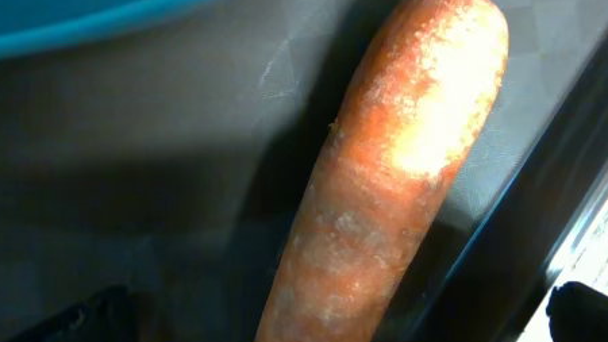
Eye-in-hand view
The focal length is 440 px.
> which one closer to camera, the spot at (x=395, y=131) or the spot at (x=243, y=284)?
spot at (x=395, y=131)
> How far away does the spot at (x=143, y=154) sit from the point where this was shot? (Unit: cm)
10.0
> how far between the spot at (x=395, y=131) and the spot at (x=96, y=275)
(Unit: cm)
7.2
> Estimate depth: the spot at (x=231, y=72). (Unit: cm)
10.0
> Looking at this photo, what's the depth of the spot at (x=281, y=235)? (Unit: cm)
10.4
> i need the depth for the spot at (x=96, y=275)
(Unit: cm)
10.1
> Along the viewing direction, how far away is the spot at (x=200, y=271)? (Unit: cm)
10.3
